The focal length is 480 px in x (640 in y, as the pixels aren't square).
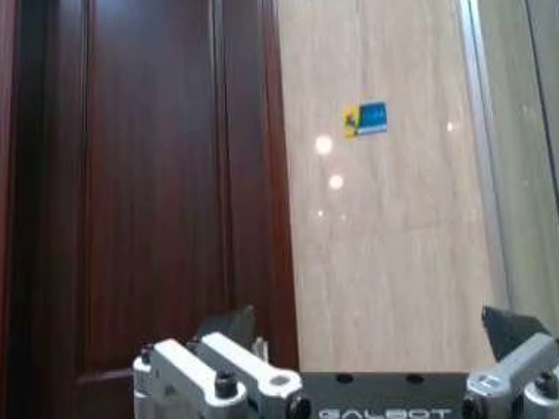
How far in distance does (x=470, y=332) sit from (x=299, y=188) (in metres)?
0.500

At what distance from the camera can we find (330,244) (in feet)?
3.970

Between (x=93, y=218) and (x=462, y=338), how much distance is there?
1024mm

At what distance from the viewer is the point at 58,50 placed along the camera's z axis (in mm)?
1513

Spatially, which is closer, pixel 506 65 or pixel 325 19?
pixel 506 65

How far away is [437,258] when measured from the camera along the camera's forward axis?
3.793 feet

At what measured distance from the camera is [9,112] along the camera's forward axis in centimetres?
137.6

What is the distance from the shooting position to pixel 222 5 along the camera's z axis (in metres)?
1.444

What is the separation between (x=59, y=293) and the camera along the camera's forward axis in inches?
55.58

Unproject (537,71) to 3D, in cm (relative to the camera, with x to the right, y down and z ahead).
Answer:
(46.0, -18.4, 78.8)

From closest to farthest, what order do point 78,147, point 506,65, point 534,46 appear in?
point 534,46, point 506,65, point 78,147

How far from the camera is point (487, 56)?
1140mm

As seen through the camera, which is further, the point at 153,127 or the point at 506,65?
the point at 153,127

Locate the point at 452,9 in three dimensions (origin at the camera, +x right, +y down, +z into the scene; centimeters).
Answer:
(47.4, -41.1, 123.4)

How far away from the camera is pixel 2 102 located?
138.4 centimetres

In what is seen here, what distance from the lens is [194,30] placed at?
144.9 cm

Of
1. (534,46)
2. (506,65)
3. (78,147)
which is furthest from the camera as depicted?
(78,147)

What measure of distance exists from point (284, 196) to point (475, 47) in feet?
1.897

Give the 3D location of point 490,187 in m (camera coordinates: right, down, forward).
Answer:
(0.528, -0.040, 1.136)

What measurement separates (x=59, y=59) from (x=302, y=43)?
0.746m

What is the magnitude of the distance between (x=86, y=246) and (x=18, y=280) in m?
0.167

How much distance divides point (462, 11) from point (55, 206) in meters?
1.207
